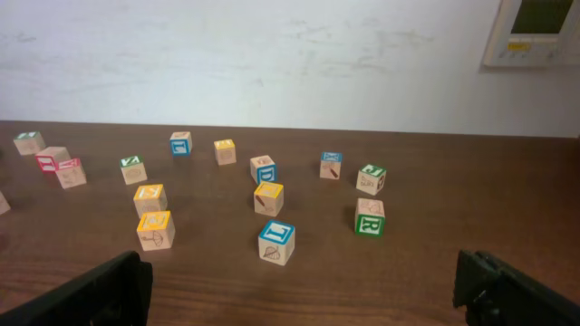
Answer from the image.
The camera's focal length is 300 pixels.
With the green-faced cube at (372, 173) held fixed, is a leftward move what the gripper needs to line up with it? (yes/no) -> no
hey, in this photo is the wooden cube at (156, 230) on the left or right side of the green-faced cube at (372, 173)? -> left
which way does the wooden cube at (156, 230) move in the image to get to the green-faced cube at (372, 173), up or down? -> up
